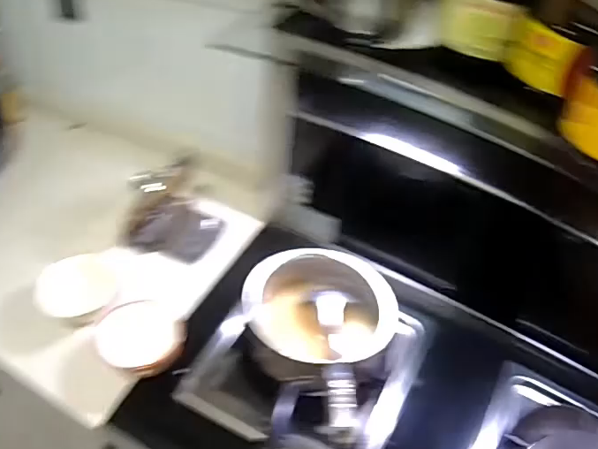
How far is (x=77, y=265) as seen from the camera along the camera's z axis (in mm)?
895

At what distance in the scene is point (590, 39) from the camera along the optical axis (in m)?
0.548

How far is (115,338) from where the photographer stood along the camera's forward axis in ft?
2.567

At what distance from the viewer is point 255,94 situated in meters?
0.808

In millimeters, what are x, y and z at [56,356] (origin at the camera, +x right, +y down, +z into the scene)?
(-378, 192, 769)

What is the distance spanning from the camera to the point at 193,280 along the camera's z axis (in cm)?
90.1

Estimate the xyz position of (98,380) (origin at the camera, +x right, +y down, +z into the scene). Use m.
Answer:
(-0.299, 0.222, 0.746)

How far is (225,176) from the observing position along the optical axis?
3.266 feet

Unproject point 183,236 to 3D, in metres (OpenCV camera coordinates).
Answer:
(-0.207, 0.019, 0.969)

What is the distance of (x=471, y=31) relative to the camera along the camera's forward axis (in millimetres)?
621

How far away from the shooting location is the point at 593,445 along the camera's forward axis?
75.4cm

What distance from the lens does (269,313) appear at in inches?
29.70
